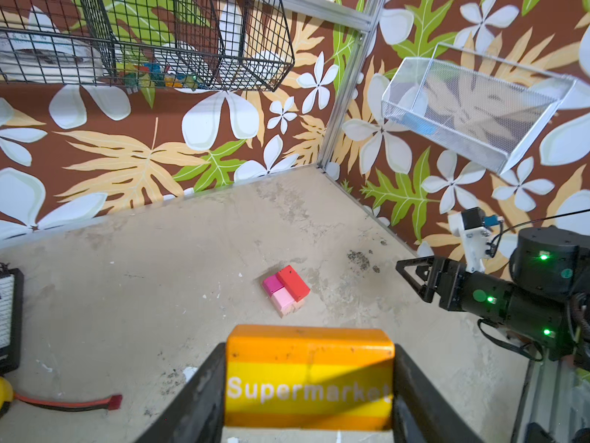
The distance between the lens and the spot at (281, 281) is 45 cm.
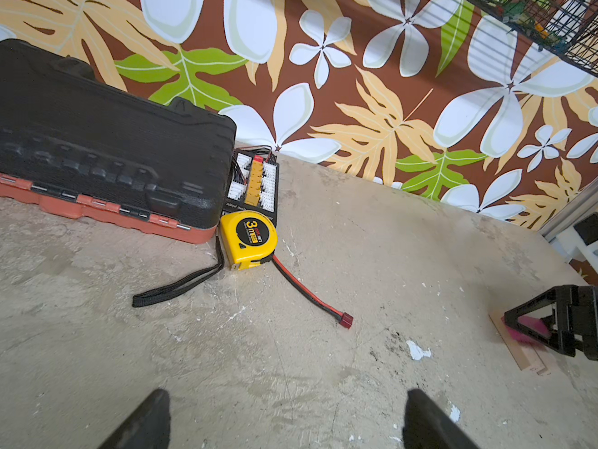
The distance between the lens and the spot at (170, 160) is 30 cm.
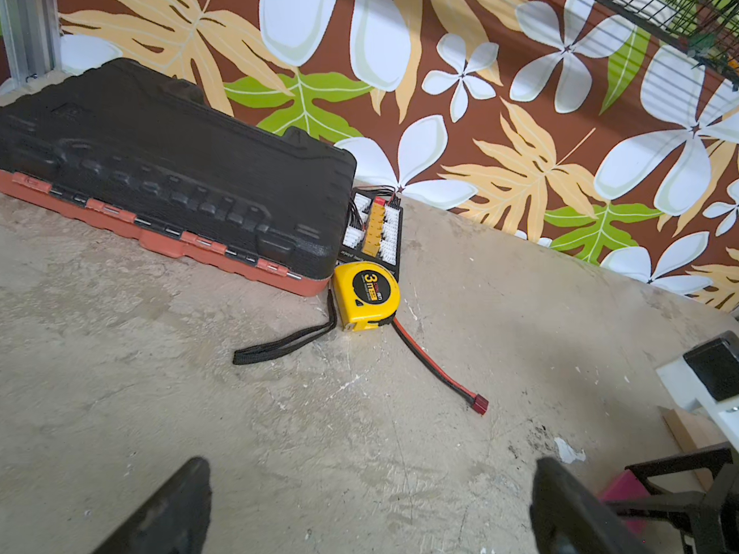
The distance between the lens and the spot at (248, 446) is 24 cm.
